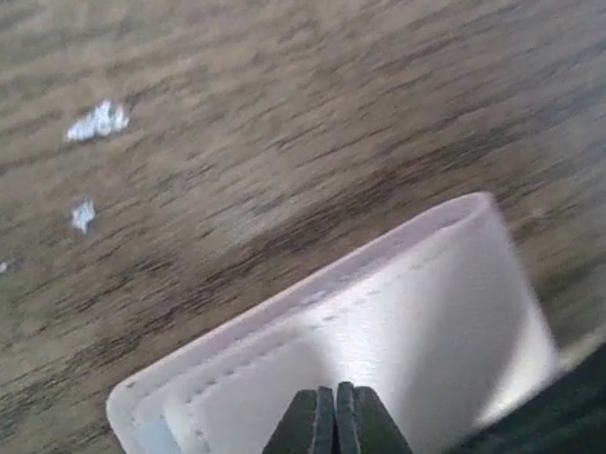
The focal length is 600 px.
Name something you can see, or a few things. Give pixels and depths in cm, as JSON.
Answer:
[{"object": "pale stitched wallet", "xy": [372, 328], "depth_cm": 11.1}]

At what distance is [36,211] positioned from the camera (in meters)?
0.103

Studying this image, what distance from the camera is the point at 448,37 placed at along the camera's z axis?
0.403 feet

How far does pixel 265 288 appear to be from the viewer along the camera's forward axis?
0.116m

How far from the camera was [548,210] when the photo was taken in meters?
0.134

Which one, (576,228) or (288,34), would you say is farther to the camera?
(576,228)

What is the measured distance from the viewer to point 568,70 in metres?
0.132

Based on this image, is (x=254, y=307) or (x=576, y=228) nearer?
(x=254, y=307)

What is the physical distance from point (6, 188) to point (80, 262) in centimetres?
1.7

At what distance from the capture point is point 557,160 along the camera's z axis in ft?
0.437

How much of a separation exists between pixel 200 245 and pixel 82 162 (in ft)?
0.082

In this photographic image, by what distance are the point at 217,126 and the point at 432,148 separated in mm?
45

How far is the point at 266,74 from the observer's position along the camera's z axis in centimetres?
11.3

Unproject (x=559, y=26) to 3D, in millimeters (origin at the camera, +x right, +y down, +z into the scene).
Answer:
(58, -45, 131)

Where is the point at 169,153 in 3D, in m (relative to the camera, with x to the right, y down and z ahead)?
(-0.024, -0.013, 0.109)

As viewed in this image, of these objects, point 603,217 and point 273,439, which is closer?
point 273,439

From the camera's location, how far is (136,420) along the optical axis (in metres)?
0.101

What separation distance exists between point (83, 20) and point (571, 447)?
0.101m
